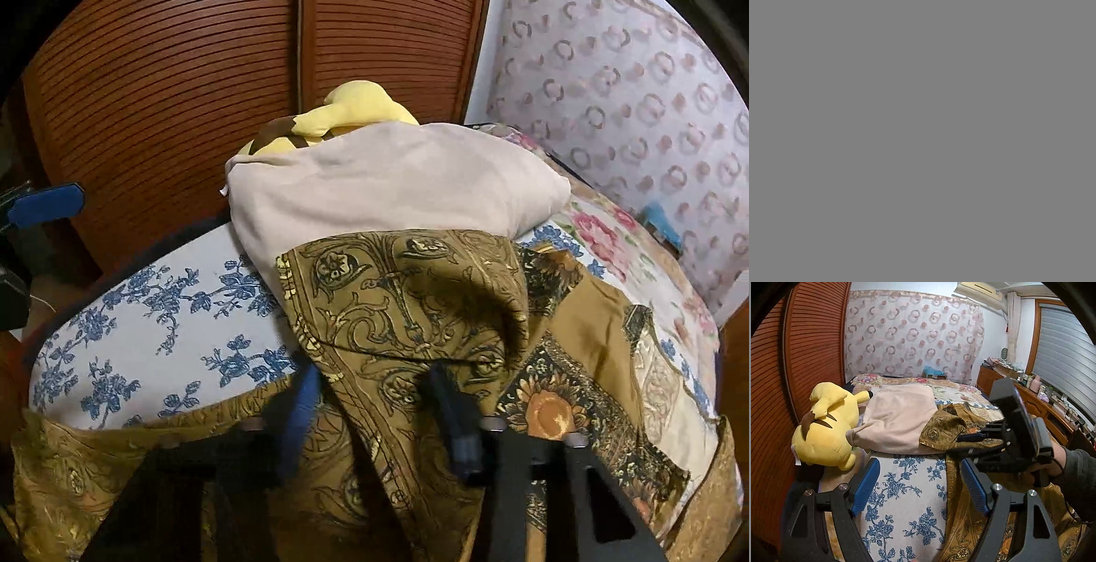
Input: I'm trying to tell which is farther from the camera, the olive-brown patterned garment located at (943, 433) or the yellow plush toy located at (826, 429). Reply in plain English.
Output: As for the olive-brown patterned garment located at (943, 433) and the yellow plush toy located at (826, 429), the farther away is the yellow plush toy.
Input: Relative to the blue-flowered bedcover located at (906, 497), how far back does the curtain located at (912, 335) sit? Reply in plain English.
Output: The depth of the curtain located at (912, 335) minus the depth of the blue-flowered bedcover located at (906, 497) comes out to 1453 millimeters.
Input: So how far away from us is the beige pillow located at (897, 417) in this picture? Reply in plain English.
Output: From where the picture was taken, the beige pillow located at (897, 417) is about 270 millimeters away.
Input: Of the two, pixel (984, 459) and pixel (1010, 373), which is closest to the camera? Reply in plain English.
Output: Depth-wise, of pixel (984, 459) and pixel (1010, 373), the nearer is pixel (984, 459).
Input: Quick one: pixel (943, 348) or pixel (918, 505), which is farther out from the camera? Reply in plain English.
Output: Of pixel (918, 505) and pixel (943, 348), the one sitting further away is pixel (943, 348).
